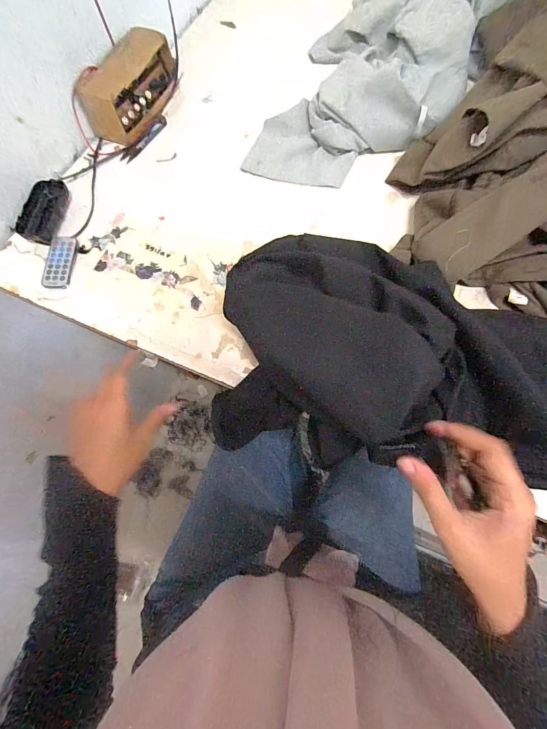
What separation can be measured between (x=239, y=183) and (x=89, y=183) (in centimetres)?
24.8

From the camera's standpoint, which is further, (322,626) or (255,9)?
(255,9)

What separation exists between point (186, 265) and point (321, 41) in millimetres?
520

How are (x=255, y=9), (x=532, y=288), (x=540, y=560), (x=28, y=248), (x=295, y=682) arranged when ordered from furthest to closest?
1. (x=540, y=560)
2. (x=255, y=9)
3. (x=28, y=248)
4. (x=532, y=288)
5. (x=295, y=682)

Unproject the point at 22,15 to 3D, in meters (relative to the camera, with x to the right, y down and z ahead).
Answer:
(-0.330, -0.459, 0.415)

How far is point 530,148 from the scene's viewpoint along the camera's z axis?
382mm

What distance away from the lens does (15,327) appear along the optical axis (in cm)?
57.0

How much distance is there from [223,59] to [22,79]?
350mm

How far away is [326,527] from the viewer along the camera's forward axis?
503 millimetres

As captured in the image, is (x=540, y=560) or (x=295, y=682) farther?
(x=540, y=560)

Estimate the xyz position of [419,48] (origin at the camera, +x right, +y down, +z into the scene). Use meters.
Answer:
(0.238, -0.513, 0.513)

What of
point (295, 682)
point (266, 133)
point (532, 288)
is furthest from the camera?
point (266, 133)

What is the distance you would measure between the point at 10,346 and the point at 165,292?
0.35 meters

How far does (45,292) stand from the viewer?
1.479ft

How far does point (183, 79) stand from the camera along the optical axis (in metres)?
0.58

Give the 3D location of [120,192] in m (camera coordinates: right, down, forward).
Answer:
(-0.248, -0.281, 0.514)

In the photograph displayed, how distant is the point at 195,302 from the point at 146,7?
545 millimetres

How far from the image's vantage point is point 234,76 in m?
0.58

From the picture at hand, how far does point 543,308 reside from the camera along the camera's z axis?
0.39 metres

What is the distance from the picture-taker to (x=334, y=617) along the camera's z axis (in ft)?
0.89

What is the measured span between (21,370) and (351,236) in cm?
64.9

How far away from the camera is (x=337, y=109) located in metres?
0.48

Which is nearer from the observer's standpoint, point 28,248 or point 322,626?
point 322,626
